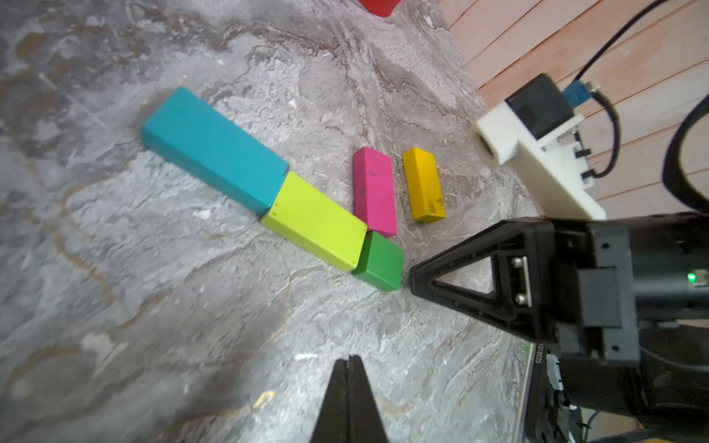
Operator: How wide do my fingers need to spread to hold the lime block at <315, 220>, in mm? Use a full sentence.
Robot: The estimated width of the lime block at <315, 220> is 31 millimetres.
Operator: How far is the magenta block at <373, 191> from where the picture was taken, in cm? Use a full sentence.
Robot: From the lens, the magenta block at <373, 191> is about 17.5 centimetres away.
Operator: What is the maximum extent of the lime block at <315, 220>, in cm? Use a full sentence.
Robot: The overall length of the lime block at <315, 220> works out to 5.8 centimetres.
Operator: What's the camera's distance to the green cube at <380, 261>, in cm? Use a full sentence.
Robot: From the viewpoint of this photo, the green cube at <380, 261> is 16.1 centimetres away.
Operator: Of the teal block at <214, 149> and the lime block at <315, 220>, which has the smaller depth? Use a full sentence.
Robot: Depth-wise, of the teal block at <214, 149> and the lime block at <315, 220>, the nearer is the teal block.
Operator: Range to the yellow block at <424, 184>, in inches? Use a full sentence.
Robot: In this image, the depth of the yellow block at <424, 184> is roughly 8.4 inches.
